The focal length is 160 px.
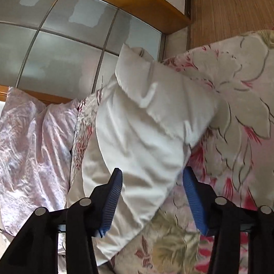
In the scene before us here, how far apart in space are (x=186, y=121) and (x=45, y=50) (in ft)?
3.50

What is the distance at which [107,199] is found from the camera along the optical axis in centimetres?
8.6

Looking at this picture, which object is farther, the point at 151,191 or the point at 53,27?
the point at 53,27

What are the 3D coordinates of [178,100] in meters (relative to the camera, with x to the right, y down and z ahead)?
(0.027, -0.025, 0.100)

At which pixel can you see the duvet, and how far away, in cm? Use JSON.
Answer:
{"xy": [24, 144], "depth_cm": 42.7}

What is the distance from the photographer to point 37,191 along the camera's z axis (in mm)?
410

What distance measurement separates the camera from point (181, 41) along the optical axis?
1.10 metres

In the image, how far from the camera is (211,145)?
0.340 feet

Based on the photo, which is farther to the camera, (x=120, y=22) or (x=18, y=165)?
(x=120, y=22)

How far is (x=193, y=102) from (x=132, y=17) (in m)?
1.41

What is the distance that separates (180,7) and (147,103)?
57.89 inches

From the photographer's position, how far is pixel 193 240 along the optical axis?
98 mm

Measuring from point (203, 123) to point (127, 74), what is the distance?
7.3 centimetres

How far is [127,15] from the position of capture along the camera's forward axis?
1057 millimetres

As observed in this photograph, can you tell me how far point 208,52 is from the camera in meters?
0.11

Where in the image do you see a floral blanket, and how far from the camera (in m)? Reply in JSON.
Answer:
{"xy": [255, 118], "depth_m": 0.078}

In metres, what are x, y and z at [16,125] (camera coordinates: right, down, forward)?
(-0.407, -0.032, 0.417)

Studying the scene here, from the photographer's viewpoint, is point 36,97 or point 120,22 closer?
point 36,97

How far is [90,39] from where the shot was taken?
0.93 m
